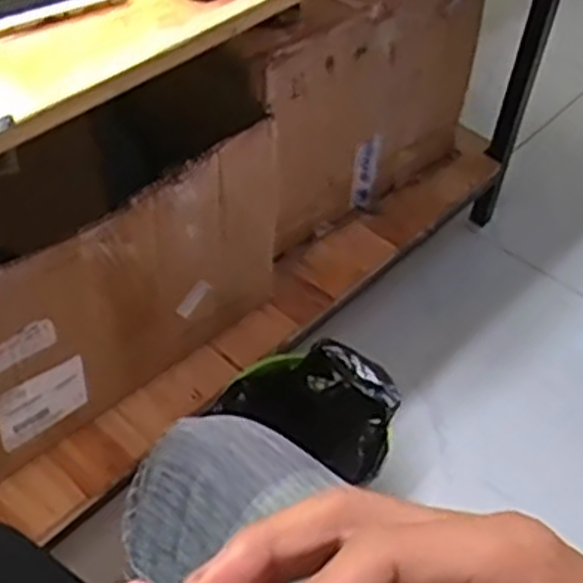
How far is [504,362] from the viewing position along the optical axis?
122.2cm

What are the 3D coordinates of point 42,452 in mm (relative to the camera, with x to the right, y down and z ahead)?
(-280, 182, 978)

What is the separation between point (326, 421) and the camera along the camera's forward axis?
995 mm

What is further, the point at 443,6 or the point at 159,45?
the point at 443,6

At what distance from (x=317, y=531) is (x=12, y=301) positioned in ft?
1.993

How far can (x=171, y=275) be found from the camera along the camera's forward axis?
932 mm

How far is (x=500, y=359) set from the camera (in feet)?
4.015

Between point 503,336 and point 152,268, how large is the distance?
0.586 meters

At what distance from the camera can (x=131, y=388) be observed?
1.019m

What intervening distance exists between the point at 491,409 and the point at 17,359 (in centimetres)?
66.6

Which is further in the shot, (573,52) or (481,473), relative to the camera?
(573,52)

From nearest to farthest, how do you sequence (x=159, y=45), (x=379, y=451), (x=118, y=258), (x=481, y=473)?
(x=159, y=45), (x=118, y=258), (x=379, y=451), (x=481, y=473)

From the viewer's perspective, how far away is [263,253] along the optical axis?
3.517 ft

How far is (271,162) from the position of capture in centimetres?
96.6

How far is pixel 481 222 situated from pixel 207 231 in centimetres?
60.9

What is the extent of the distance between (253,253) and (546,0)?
1.700ft

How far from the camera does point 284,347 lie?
3.587ft

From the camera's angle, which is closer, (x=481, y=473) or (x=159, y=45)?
(x=159, y=45)

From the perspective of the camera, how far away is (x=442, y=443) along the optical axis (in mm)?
1172

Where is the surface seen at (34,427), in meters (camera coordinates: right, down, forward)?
(-0.275, 0.146, 0.932)

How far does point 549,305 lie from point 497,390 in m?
0.211

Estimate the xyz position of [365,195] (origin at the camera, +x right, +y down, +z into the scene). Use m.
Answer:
(0.104, -0.136, 1.215)

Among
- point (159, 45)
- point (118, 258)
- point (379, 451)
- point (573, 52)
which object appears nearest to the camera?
point (159, 45)
